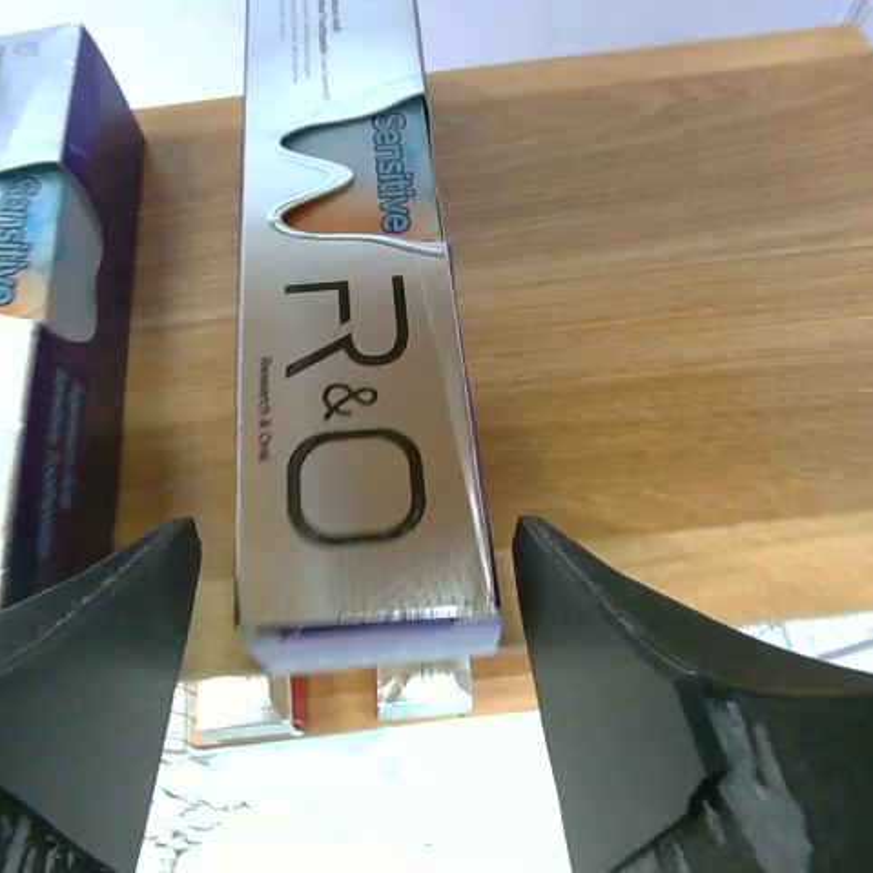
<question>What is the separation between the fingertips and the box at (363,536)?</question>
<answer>0.019 m.</answer>
